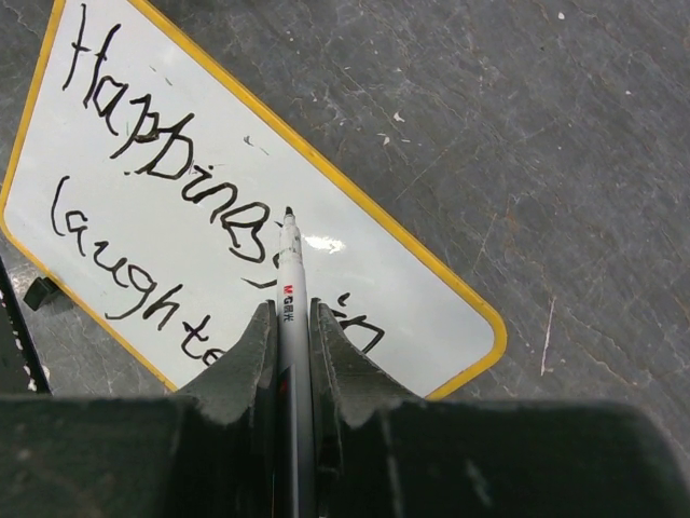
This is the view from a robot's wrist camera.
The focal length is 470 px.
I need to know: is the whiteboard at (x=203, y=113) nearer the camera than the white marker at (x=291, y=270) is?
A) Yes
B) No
B
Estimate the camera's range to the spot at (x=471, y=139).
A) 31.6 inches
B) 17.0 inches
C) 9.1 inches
B
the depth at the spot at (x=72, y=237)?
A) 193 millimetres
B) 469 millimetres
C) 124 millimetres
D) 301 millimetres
D
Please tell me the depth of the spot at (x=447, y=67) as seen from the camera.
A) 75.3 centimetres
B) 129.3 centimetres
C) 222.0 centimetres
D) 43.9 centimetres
D
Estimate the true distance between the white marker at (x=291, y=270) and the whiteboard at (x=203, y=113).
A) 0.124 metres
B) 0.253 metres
A
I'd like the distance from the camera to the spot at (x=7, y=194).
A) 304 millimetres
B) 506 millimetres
A
